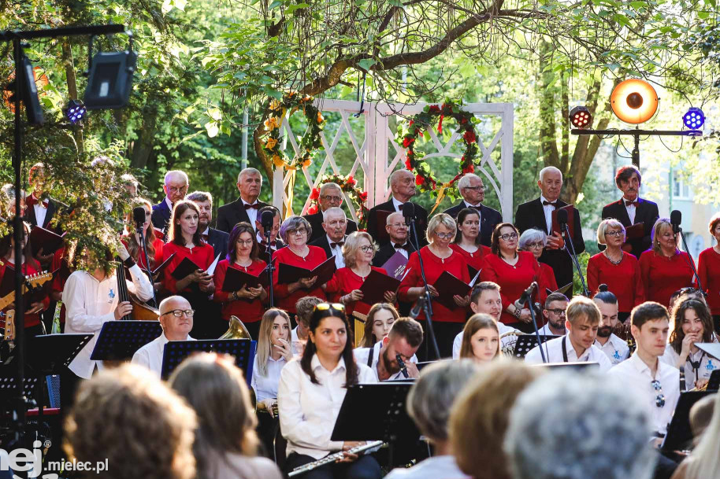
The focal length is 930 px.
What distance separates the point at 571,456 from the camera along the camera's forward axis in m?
1.94

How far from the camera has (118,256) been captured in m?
8.01

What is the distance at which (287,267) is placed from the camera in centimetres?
848

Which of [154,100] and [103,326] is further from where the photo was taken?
[154,100]

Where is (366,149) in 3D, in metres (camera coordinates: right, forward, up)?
(0.09, 12.16, 1.18)

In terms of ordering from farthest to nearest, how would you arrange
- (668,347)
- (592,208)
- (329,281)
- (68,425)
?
(592,208), (329,281), (668,347), (68,425)

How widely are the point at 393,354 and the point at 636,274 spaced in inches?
146

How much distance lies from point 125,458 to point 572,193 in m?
16.7

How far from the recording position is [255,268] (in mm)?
8774

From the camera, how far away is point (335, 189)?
1038 cm

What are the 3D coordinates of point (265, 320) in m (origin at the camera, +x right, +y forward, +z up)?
(-0.74, 7.40, -0.64)

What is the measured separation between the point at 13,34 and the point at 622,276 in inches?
251

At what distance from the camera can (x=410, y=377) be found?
6.59 meters

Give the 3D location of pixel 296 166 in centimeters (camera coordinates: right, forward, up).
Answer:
(-80, 1171, 92)

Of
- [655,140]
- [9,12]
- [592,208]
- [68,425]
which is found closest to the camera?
[68,425]

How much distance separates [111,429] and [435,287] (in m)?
6.29

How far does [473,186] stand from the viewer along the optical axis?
10292mm

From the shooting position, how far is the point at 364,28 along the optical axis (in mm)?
9974

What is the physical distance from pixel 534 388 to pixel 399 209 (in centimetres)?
844

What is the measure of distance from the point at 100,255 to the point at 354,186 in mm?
6012

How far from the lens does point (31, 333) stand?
8.23 meters

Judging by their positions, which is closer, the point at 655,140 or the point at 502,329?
the point at 502,329

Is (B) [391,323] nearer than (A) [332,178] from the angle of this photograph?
Yes
